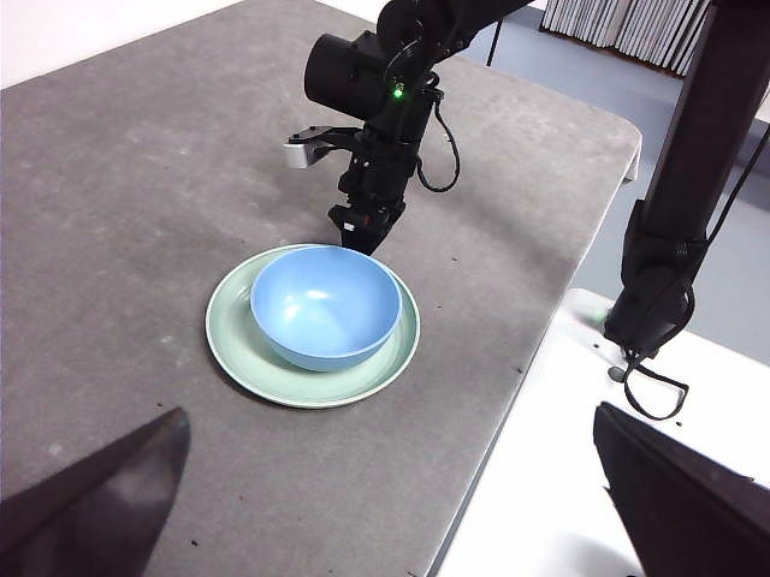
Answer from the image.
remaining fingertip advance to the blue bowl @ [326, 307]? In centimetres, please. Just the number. 40.9
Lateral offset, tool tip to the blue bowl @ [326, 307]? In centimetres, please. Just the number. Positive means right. -7.0
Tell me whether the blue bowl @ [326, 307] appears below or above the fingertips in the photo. above
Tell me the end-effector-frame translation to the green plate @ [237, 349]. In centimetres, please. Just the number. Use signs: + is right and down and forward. -14.4, 15.5, 34.3
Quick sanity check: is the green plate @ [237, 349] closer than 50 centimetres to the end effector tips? yes
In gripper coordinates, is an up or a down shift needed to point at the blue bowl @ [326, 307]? down
